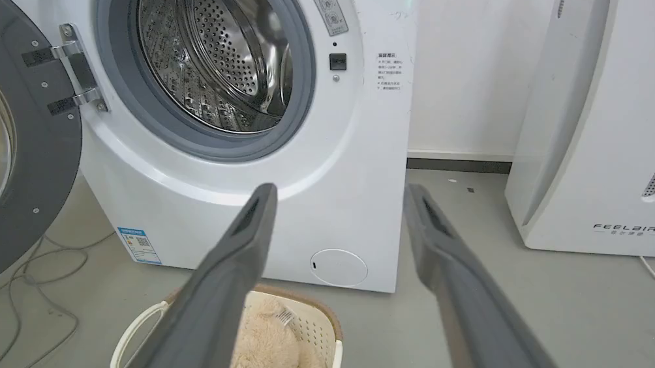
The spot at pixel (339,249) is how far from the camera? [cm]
roughly 60.1 centimeters
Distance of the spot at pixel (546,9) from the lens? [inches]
roughly 28.9 inches
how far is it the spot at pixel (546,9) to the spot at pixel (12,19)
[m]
roughly 1.024 meters
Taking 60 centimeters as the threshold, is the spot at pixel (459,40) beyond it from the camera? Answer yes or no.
yes
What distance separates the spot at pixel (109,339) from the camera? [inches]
roughly 25.5 inches
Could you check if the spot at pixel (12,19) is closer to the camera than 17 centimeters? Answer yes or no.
no
